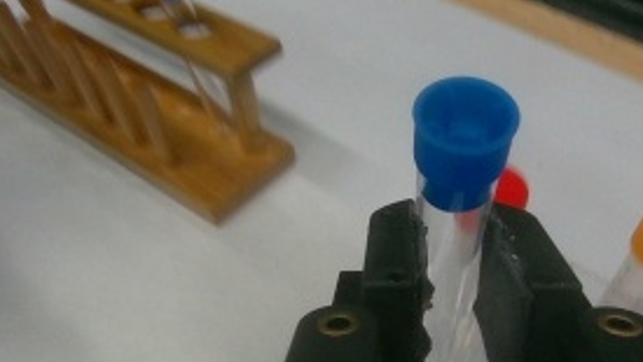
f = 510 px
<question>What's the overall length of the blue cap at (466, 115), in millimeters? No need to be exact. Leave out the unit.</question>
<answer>18</answer>
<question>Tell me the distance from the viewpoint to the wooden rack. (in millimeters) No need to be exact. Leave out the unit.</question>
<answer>306</answer>
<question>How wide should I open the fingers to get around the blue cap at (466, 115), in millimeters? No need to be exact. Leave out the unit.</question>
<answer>12</answer>
